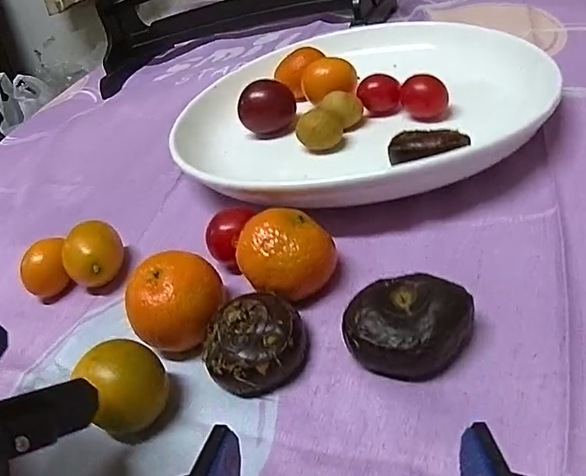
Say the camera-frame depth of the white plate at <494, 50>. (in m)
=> 0.338 m
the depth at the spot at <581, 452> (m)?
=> 0.128 m
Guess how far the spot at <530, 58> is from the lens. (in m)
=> 0.305 m
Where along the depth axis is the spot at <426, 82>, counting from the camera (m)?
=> 0.297 m
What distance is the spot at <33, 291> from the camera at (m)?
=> 0.279 m
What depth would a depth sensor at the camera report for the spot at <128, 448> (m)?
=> 0.185 m
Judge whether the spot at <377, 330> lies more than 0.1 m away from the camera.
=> Yes
